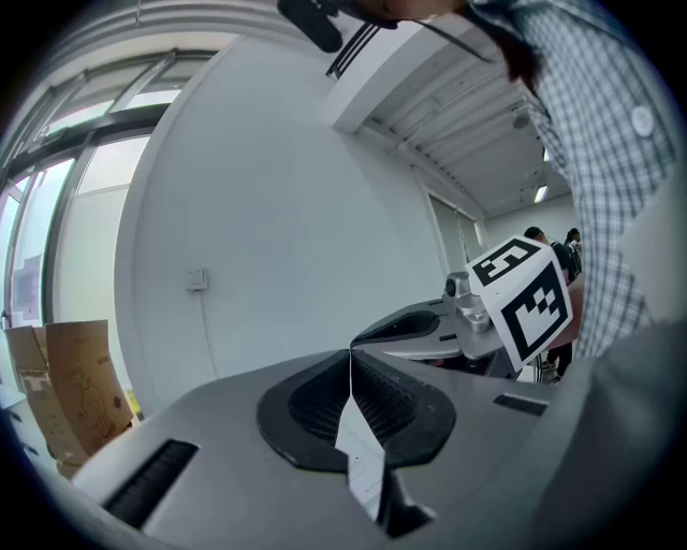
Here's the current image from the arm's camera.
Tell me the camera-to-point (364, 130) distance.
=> about 110.6 centimetres
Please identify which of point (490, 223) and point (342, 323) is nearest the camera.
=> point (342, 323)
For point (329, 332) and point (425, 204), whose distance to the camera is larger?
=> point (425, 204)
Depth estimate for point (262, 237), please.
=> about 64.0 centimetres
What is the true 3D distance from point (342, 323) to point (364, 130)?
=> about 151.5 centimetres
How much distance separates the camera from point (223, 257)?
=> about 54.4 centimetres
